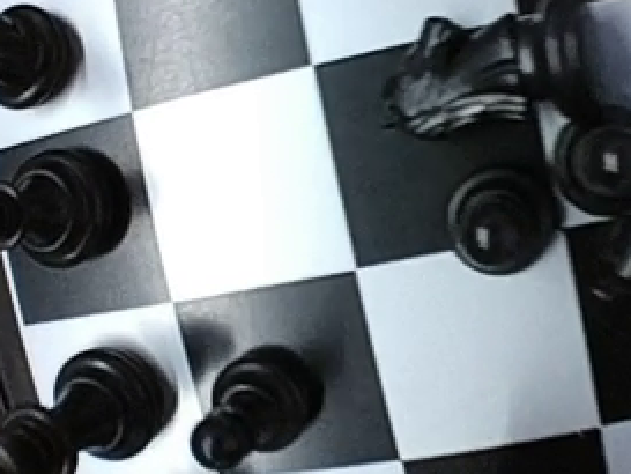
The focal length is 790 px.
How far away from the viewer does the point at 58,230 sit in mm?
122

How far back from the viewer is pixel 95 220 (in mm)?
125

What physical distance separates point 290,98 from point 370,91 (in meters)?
0.013

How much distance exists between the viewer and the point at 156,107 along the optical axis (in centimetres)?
12.6

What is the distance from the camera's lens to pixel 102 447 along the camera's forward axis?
12.5cm

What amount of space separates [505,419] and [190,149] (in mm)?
65

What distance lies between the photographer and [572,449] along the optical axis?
115 mm

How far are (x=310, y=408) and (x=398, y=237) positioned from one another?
0.100ft

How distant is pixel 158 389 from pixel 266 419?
23mm

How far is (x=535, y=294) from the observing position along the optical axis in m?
0.114

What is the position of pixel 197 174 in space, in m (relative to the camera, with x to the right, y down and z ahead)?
(-0.019, -0.010, 0.125)

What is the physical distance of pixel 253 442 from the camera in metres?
0.109

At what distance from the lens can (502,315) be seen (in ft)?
0.378

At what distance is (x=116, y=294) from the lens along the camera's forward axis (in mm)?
132

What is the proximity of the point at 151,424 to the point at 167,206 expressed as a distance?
0.036 metres

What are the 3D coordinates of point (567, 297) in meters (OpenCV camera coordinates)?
(0.037, 0.009, 0.112)

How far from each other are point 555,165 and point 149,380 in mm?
74

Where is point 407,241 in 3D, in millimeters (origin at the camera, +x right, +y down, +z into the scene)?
(14, 1, 118)
